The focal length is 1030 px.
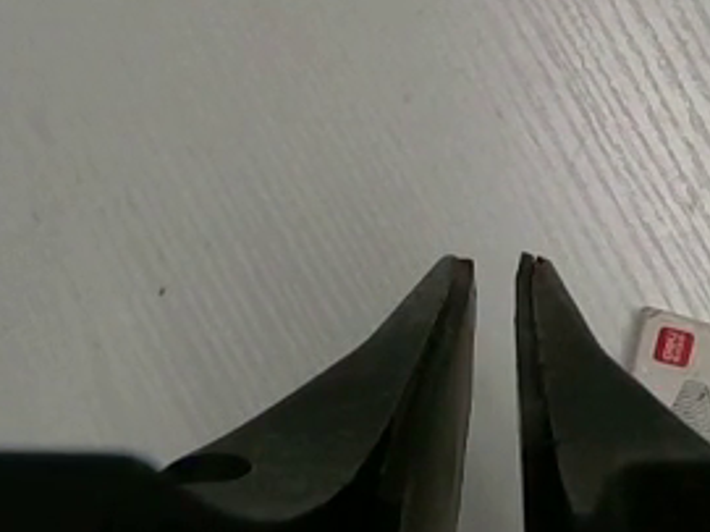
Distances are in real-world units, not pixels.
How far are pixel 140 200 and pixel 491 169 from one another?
0.094 meters

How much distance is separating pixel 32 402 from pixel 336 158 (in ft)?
0.332

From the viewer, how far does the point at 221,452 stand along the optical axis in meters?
0.086

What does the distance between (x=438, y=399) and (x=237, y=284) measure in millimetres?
168

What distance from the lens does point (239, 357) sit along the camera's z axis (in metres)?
0.278

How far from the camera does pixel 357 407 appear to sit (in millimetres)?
94

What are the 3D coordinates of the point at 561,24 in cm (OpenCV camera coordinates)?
(5.5, -6.4, 26.4)

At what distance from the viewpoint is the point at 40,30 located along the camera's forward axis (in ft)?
0.972

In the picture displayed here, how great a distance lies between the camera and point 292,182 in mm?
278

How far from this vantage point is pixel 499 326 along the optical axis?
26.3 centimetres

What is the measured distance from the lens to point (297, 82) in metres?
0.279

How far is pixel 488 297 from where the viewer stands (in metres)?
0.264

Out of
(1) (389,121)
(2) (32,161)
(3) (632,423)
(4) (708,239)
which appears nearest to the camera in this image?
(3) (632,423)

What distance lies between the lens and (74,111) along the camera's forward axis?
29.2 centimetres

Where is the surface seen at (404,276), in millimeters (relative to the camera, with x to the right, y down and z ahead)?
(14, 2, 269)

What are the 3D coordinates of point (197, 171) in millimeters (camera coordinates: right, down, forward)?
(-41, -26, 283)

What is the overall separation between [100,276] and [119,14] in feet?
0.235

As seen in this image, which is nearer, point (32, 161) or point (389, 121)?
point (389, 121)

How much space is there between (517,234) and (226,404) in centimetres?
8.7

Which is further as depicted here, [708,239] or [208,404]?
[208,404]

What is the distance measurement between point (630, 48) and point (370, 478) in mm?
208

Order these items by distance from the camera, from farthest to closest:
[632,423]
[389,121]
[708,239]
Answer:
[389,121]
[708,239]
[632,423]

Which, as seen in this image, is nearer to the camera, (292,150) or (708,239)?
(708,239)
